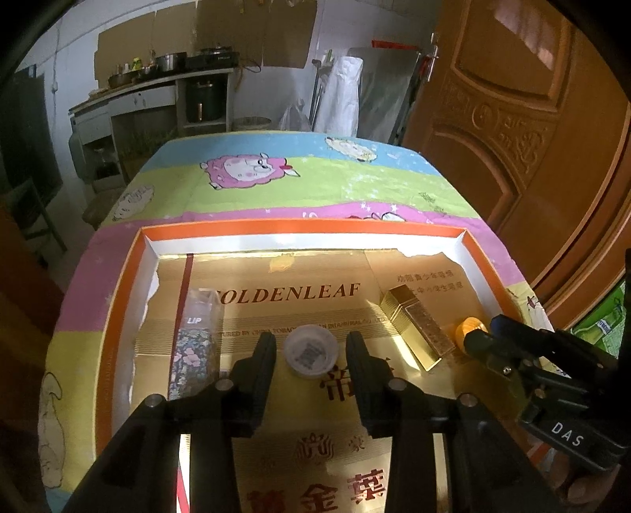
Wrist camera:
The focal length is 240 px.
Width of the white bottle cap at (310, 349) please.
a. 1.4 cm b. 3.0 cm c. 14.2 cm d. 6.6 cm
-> b
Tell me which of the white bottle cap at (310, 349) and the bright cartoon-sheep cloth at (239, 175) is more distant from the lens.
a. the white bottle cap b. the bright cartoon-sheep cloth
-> b
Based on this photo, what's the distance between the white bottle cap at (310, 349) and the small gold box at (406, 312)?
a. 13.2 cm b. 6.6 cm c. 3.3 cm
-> b
